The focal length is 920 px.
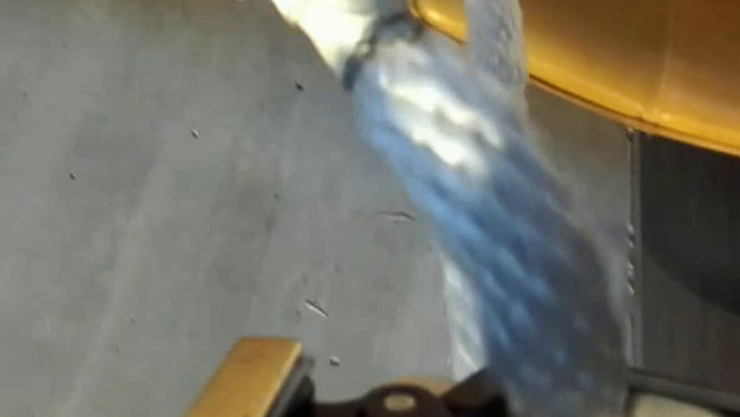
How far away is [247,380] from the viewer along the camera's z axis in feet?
0.409

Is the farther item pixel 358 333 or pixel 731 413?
pixel 358 333

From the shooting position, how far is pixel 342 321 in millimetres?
562

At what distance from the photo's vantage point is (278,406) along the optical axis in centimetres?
11.9

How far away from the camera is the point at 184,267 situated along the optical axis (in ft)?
1.833

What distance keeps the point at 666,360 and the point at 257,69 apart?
0.896m

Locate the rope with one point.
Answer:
[540,286]

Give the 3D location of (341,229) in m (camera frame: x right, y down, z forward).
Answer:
(-0.019, 0.014, 0.601)

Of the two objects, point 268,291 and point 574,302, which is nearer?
point 574,302

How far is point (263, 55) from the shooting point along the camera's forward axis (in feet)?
2.202

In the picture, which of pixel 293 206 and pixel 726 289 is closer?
pixel 293 206

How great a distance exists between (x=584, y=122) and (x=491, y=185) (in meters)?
0.596

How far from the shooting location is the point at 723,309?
1320 mm

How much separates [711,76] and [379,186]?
22.8cm

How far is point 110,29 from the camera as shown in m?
0.654

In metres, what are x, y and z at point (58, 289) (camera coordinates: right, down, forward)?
(-0.179, 0.047, 0.533)

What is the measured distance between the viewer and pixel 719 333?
130.9 centimetres

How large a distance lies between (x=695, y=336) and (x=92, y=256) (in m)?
1.014
